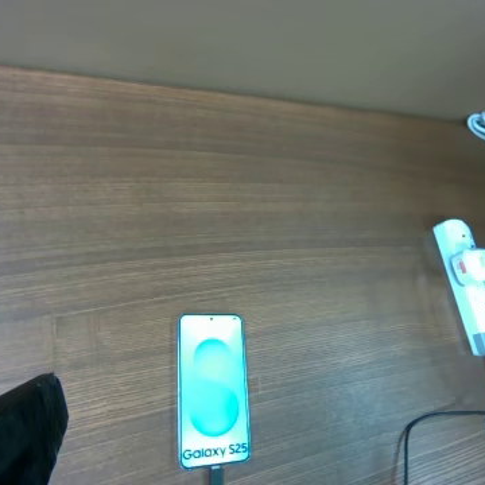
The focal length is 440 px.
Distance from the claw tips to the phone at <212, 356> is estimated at 369mm.
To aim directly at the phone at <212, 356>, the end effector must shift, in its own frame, down.
